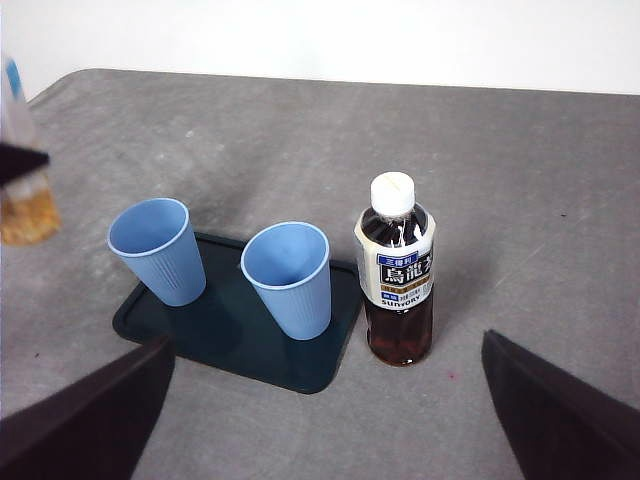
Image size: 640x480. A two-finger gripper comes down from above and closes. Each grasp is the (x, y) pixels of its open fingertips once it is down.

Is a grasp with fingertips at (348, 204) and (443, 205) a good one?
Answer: Yes

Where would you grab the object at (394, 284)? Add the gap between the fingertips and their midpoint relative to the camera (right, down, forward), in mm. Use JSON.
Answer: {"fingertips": [[352, 199], [444, 228]], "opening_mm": 75, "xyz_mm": [51, -19, 338]}

